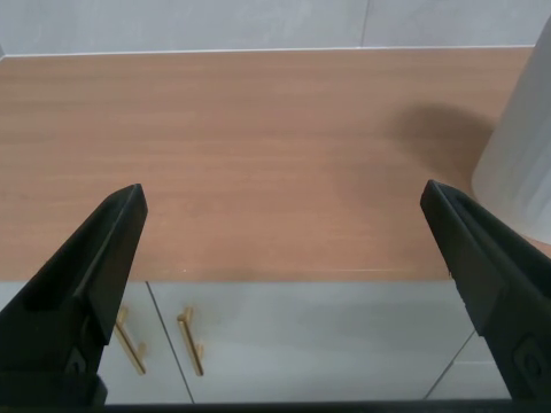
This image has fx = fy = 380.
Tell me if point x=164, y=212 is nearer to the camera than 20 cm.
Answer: Nope.
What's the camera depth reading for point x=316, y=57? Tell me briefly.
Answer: It's 78 cm away.
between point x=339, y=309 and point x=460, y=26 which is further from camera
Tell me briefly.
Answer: Point x=460, y=26, by depth.
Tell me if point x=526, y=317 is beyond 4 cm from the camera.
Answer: Yep.
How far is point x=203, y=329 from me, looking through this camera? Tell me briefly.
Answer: 44 cm or so.
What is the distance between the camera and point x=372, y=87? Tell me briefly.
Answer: It's about 67 cm away.
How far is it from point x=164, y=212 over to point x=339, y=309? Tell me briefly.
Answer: Straight line: 22 cm.
